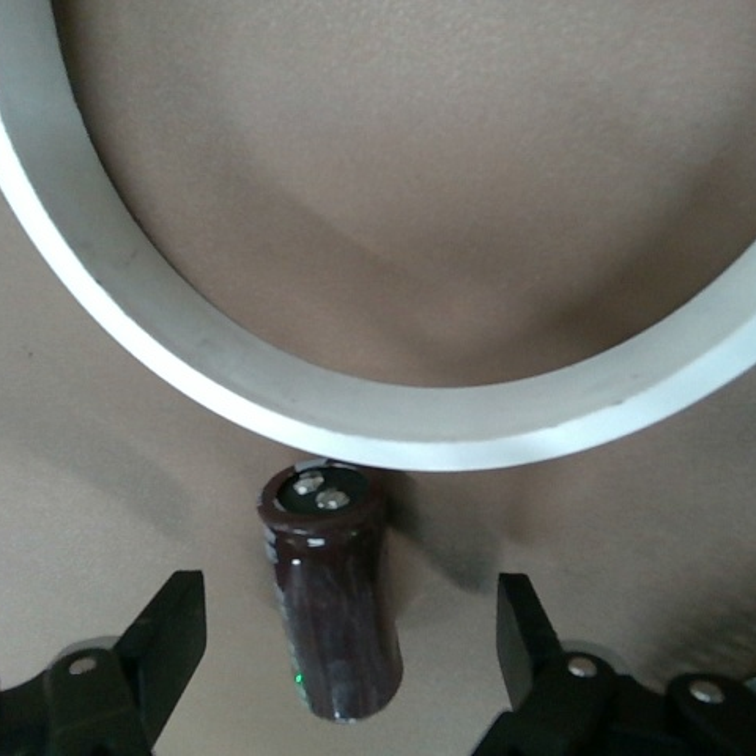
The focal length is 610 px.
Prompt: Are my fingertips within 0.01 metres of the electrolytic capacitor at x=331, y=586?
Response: Nope.

